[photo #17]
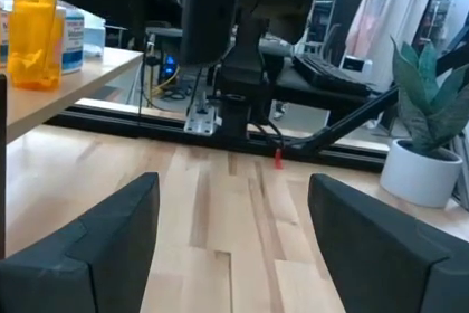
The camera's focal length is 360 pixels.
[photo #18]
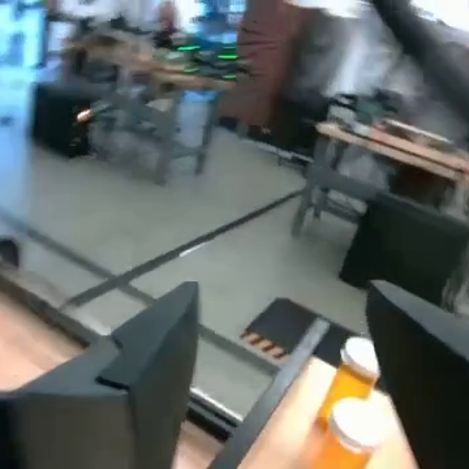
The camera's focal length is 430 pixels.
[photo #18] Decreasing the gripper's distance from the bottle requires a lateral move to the right.
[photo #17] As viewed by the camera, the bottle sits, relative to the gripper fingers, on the left.
